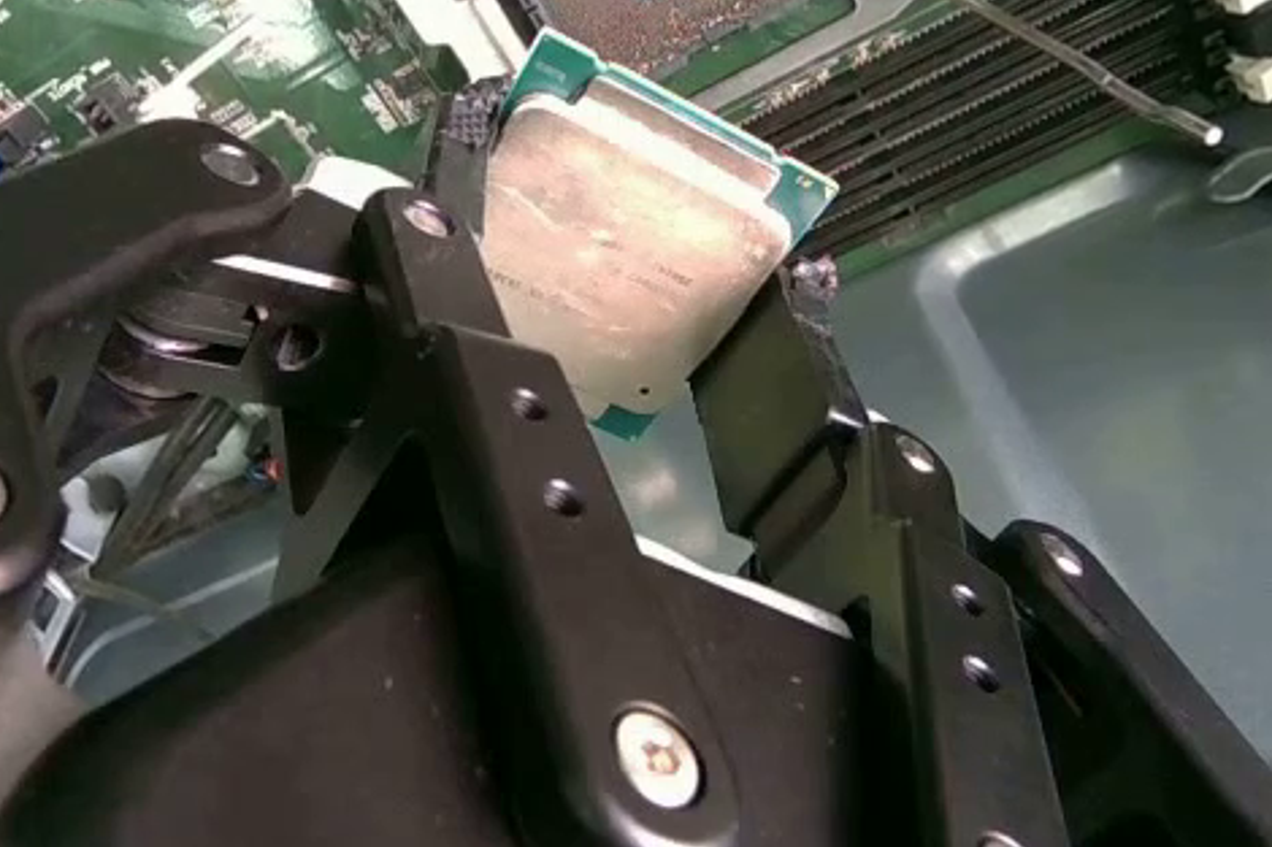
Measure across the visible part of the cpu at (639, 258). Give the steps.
True size ≈ 4.0 cm
Opposite edges: (488, 176), (740, 313)
Size in the image = √((740 - 488)² + (313 - 176)²) = 287 px
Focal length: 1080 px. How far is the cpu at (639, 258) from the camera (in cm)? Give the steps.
Depth = focal length · true size / size in the image = 1080 · 4.0 / 287 = 15.1 cm
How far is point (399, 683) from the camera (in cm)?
7.0
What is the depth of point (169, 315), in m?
0.107
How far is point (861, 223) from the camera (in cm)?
23.3
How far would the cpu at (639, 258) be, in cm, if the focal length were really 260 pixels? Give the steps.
Depth = focal length · true size / size in the image = 260 · 4.0 / 287 = 3.6 cm
